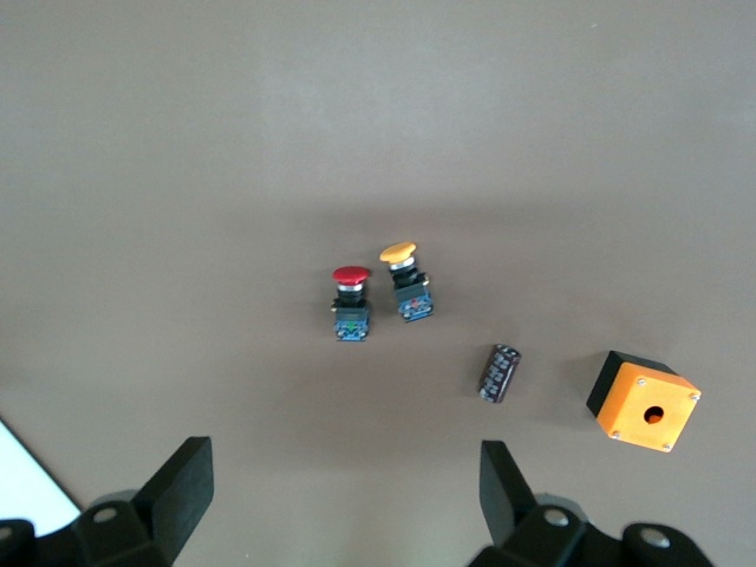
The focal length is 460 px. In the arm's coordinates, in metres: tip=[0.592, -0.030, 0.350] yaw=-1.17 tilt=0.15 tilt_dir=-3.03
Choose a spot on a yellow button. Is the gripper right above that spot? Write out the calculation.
Yellow button: at (395, 254)
Where the gripper would land: (380, 258)
Offset right in the picture ~ 0.016 m
Offset up in the picture ~ 0.010 m
Picture right, in the arm's axes = (cos(yaw), sin(yaw)) = (cos(-1.17), sin(-1.17)) = (0.390, -0.921)
Picture up, in the arm's axes = (-sin(yaw), cos(yaw)) = (0.921, 0.390)
Move = offset right * picture right + offset up * picture up = 0.016 * (0.390, -0.921) + 0.010 * (0.921, 0.390) = (0.015, -0.011) m
New position = tip + move = (0.592, -0.030) + (0.015, -0.011) = (0.607, -0.041) m
Distance to move = sqrt(0.015**2 + (-0.011)**2) = 0.019 m
Lined up (within 0.02 m)? 0.019 < 0.02, so yes
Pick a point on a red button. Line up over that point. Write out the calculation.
Red button: at (350, 274)
Where the gripper would land: (380, 258)
Offset right in the picture ~ -0.032 m
Offset up in the picture ~ -0.014 m
Picture right, in the arm's axes = (cos(yaw), sin(yaw)) = (cos(-1.17), sin(-1.17)) = (0.390, -0.921)
Picture up, in the arm's axes = (-sin(yaw), cos(yaw)) = (0.921, 0.390)
Move = offset right * picture right + offset up * picture up = -0.032 * (0.390, -0.921) + (-0.014) * (0.921, 0.390) = (-0.025, 0.024) m
New position = tip + move = (0.592, -0.030) + (-0.025, 0.024) = (0.567, -0.006) m
Distance to move = sqrt((-0.025)**2 + 0.024**2) = 0.035 m
Lined up before the move (within 0.02 m)? 0.035 >= 0.02, so no
